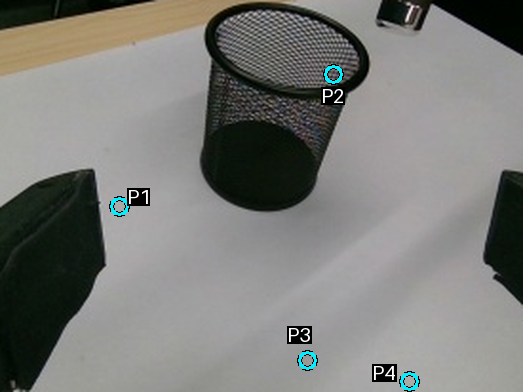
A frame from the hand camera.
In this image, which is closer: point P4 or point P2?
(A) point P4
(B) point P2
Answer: A
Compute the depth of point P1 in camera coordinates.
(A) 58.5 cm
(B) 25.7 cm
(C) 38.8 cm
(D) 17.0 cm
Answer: B
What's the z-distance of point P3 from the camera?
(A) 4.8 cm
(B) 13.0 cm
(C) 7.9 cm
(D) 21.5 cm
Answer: D
